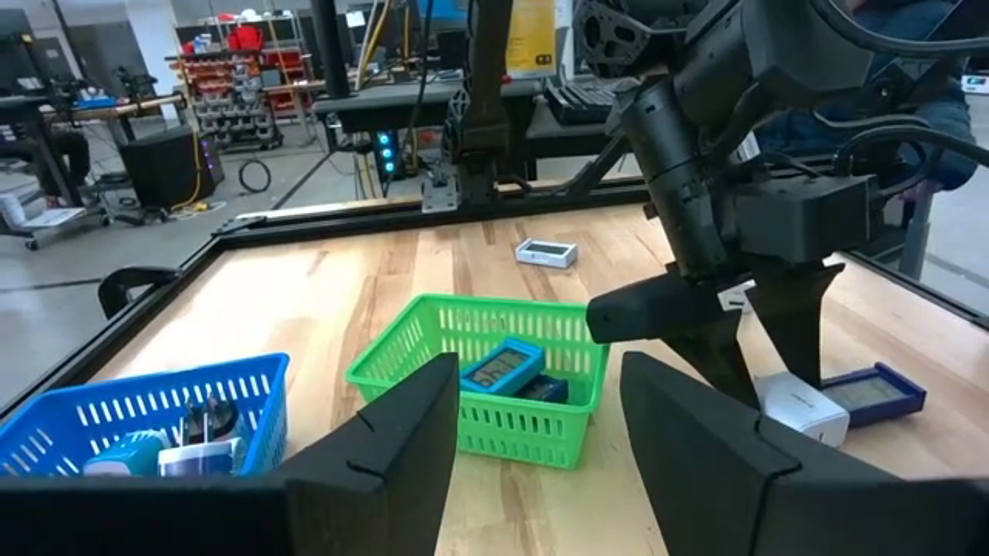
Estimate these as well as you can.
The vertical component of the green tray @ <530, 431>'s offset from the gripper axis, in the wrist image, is twelve centimetres down.
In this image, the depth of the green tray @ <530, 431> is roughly twenty-seven centimetres.
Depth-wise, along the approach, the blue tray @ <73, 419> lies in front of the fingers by sixteen centimetres.
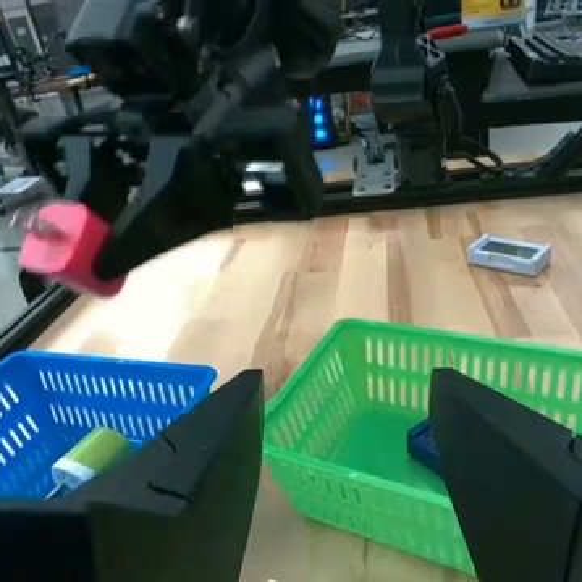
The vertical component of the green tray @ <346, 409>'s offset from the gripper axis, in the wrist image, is eleven centimetres down.
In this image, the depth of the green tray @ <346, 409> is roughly thirty-one centimetres.
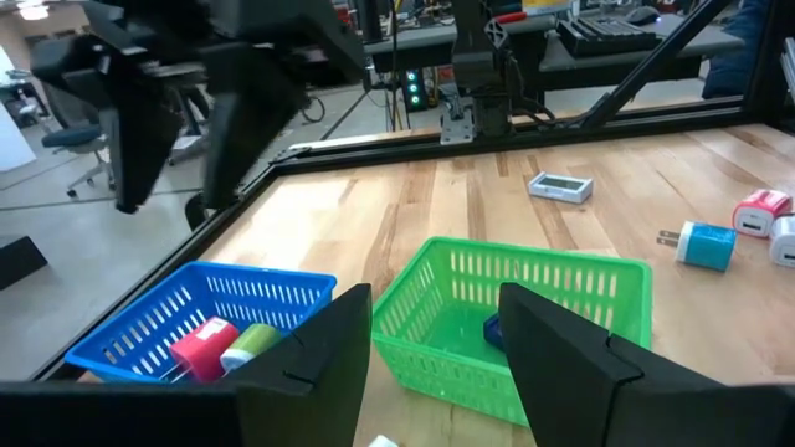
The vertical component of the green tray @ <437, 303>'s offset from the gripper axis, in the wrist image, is eleven centimetres down.
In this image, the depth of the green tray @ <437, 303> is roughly thirty-one centimetres.
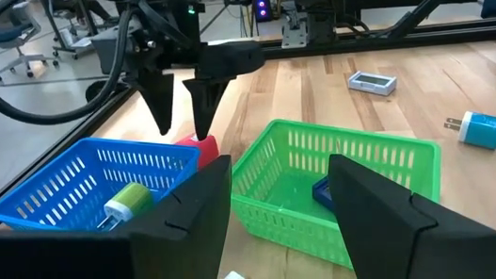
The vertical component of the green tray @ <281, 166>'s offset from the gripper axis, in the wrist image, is eleven centimetres down.
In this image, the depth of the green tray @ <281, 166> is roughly thirty-two centimetres.
